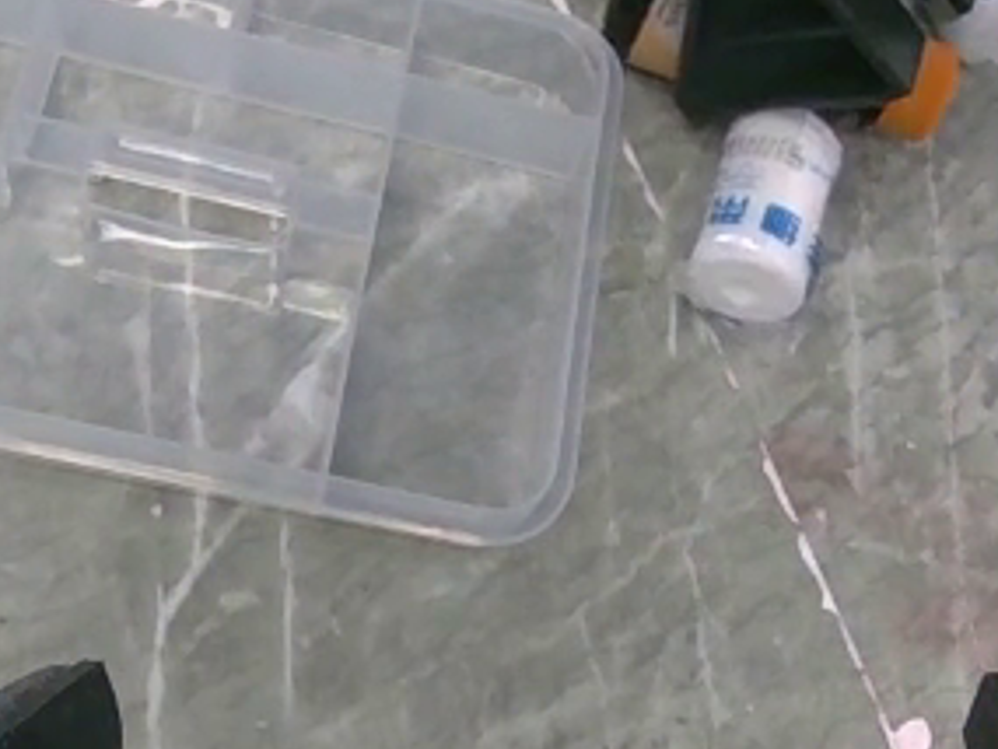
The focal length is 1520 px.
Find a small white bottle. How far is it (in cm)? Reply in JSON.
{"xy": [751, 264], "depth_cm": 39.1}
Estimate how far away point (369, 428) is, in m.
0.38
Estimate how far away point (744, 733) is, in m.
0.38
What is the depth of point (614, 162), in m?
0.43
